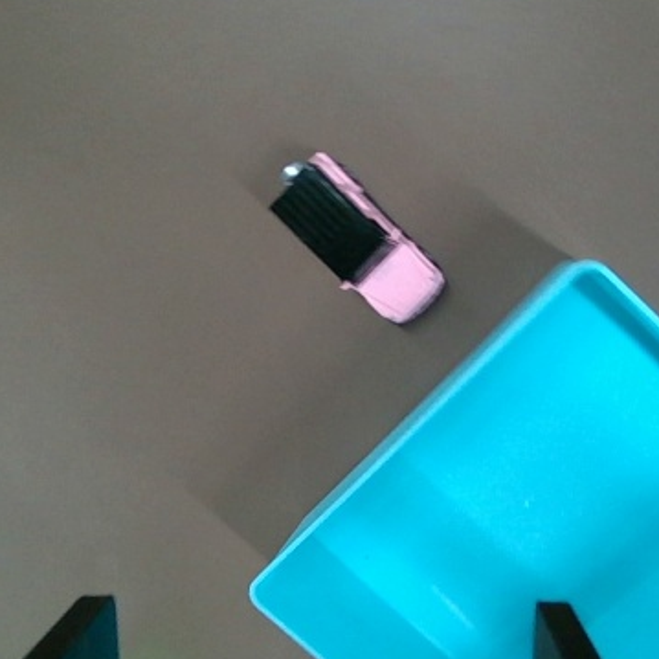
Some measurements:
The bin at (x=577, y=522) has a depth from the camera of 492 mm.
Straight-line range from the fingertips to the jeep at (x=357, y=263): 284 mm.
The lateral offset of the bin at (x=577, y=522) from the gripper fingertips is 151 mm to the right.
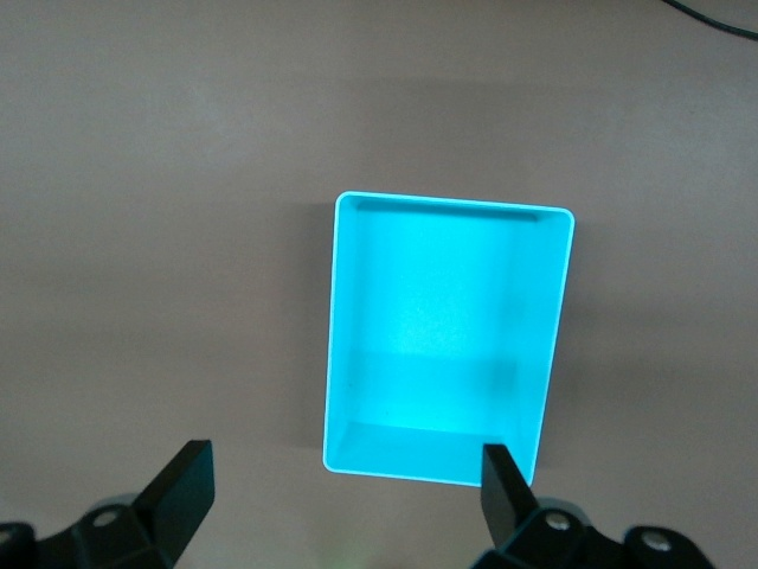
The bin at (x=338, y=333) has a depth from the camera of 509 mm.
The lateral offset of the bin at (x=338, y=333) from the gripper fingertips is 34 mm to the left.
